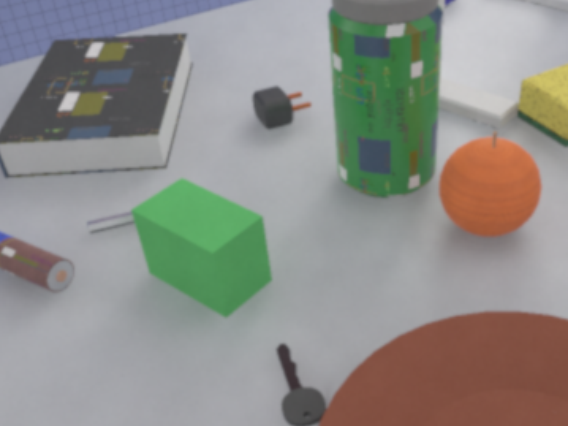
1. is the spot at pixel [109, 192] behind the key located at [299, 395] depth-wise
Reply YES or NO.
YES
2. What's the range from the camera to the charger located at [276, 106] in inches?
approx. 23 in
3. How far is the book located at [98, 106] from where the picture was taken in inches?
approx. 23 in
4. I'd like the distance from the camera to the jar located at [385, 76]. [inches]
approx. 17 in
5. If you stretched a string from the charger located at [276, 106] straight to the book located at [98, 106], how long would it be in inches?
approx. 5 in
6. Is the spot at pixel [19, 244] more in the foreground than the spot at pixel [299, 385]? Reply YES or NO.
NO
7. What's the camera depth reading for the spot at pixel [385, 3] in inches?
approx. 16 in
